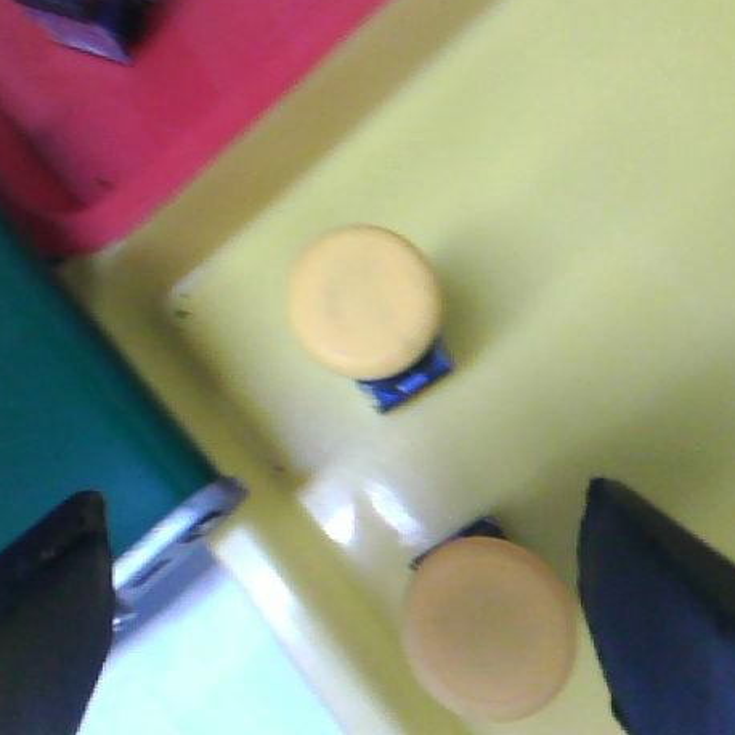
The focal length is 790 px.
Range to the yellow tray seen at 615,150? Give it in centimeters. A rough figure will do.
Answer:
Roughly 26 centimeters
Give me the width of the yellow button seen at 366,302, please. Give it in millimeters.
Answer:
Roughly 37 millimeters
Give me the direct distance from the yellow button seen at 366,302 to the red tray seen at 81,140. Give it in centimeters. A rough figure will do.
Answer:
Roughly 16 centimeters
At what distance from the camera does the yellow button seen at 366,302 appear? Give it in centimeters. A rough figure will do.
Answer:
Roughly 19 centimeters
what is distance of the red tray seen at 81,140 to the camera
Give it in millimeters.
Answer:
Roughly 297 millimeters
